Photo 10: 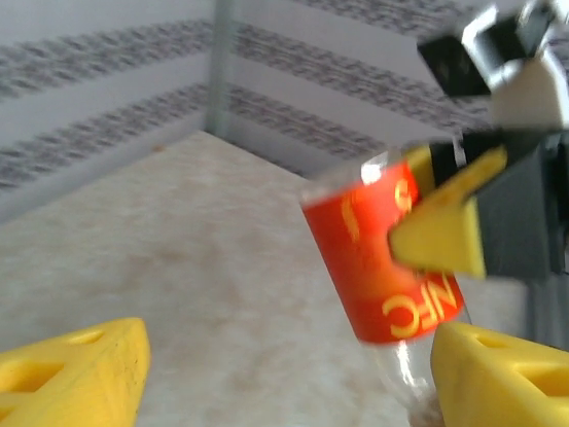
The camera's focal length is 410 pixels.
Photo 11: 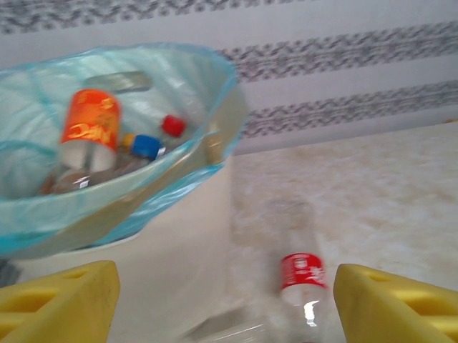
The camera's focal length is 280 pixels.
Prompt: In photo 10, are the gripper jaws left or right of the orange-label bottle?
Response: left

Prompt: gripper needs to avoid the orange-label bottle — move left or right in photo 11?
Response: right

